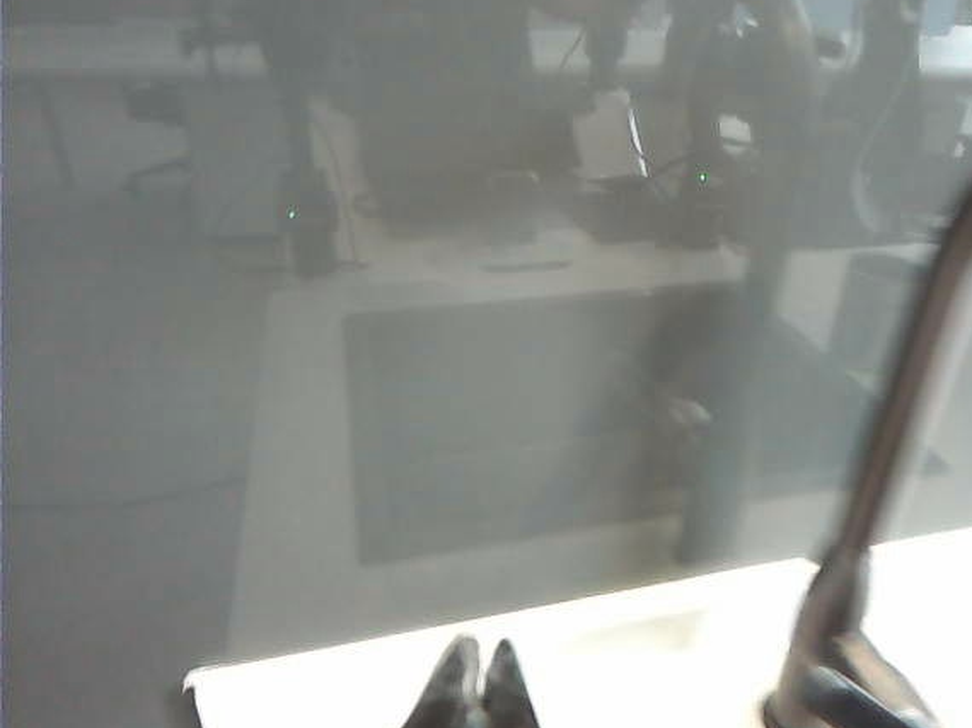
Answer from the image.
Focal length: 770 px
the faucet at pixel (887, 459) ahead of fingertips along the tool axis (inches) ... 8.2
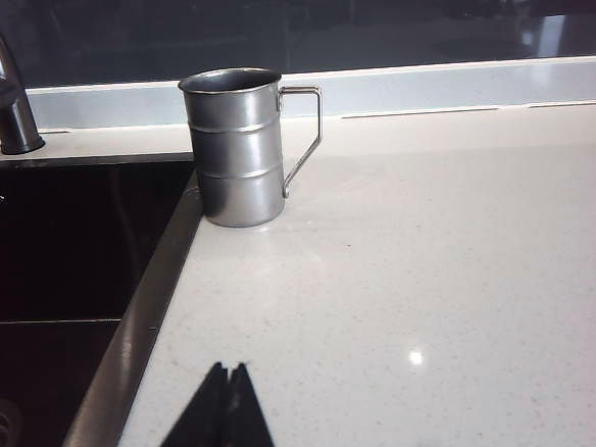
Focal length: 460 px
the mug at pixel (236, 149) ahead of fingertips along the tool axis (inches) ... 9.2
